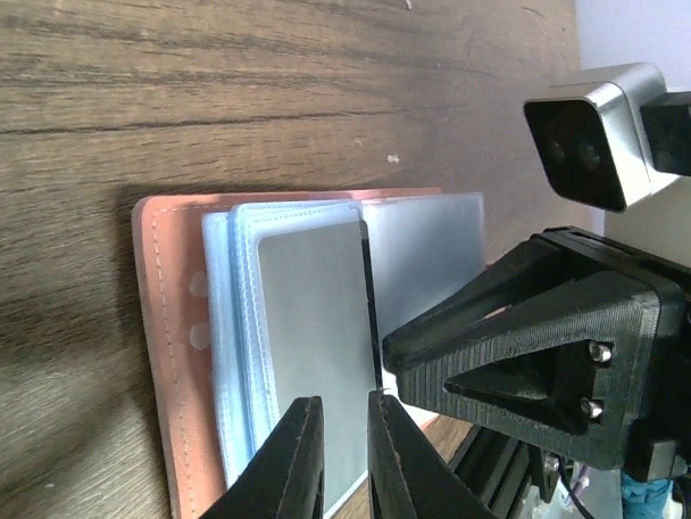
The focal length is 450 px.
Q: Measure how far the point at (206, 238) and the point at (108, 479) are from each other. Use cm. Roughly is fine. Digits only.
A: 6
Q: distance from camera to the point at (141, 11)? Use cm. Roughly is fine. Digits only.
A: 10
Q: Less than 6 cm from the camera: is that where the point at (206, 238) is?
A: No
